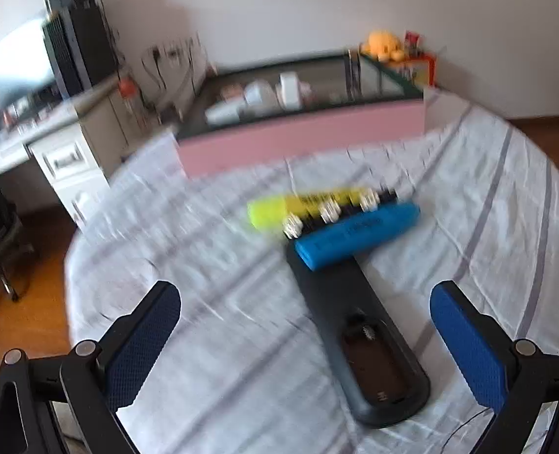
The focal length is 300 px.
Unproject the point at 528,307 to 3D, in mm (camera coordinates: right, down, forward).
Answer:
(157, 57, 141)

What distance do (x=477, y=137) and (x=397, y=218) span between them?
7.59 inches

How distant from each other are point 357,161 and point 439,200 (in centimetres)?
9.8

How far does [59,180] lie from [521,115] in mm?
2653

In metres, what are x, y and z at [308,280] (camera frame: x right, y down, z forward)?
(0.019, 0.035, 0.193)

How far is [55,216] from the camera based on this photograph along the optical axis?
5.493 ft

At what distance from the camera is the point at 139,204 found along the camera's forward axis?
305mm

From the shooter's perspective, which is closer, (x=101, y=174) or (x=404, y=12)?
(x=101, y=174)

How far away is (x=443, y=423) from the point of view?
0.114 m

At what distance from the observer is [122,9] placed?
0.990 meters

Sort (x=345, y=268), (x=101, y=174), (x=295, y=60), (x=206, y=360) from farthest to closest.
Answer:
(x=101, y=174) → (x=295, y=60) → (x=345, y=268) → (x=206, y=360)

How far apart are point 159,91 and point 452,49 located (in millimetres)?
1543

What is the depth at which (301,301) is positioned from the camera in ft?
0.636

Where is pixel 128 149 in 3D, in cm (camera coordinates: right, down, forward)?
(-64.5, -31.1, 114.1)

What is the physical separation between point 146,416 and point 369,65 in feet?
1.707

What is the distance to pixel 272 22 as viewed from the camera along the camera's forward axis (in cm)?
112.9

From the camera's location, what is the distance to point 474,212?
21.3 cm

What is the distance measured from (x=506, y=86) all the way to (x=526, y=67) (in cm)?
22.5

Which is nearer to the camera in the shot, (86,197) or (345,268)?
(345,268)

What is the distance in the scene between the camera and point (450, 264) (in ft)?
0.610

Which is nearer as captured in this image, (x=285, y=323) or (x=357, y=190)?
(x=285, y=323)

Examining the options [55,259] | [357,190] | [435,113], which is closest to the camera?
[357,190]

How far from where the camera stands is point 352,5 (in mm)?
1083
